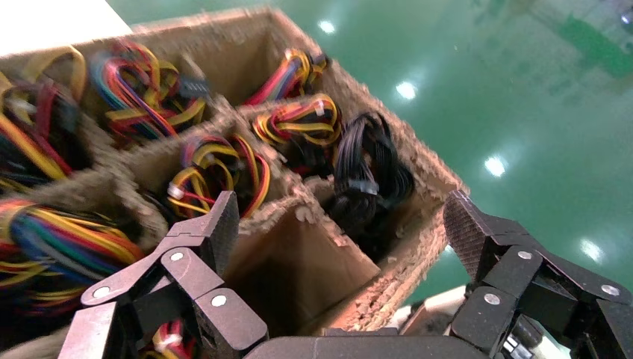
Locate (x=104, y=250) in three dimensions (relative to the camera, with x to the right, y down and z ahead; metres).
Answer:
(-0.112, 0.035, 0.169)

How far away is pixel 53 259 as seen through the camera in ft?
0.472

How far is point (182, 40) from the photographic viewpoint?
0.865 ft

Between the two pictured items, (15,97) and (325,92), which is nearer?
(15,97)

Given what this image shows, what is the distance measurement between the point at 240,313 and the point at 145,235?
0.501ft

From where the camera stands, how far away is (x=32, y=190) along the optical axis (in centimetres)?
18.1

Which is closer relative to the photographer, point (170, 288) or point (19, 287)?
point (170, 288)

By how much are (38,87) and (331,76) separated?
0.694 ft

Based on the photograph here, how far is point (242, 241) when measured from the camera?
0.218 meters

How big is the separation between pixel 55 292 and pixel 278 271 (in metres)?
0.155

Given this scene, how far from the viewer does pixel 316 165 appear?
0.916 ft

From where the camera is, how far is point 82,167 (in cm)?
20.7

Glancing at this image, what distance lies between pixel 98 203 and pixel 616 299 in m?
0.245

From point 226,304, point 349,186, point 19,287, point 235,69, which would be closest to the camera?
point 226,304

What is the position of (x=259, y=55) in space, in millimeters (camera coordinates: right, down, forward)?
(-60, -128, 327)

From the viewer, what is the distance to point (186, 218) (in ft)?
0.689

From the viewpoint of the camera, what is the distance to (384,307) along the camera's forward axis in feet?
0.627

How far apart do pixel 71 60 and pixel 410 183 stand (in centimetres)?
26.3

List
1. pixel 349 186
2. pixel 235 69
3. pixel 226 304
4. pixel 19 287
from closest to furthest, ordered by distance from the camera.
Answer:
pixel 226 304 → pixel 19 287 → pixel 349 186 → pixel 235 69

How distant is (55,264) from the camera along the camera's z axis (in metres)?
0.145

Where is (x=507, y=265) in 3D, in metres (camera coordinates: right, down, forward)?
(0.056, 0.024, 0.096)

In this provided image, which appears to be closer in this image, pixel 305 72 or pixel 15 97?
pixel 15 97

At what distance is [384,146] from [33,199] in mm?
230
